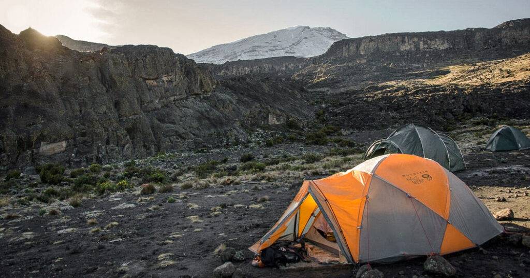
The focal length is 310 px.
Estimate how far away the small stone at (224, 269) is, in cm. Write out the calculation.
Edges: (213, 269), (236, 269)
Actual size ≈ 38.6 cm
Apparent size = 236 − 213 = 23 px
Depth = focal length × actual size ÷ apparent size = 310 × 38.6 ÷ 23 = 520.3 cm
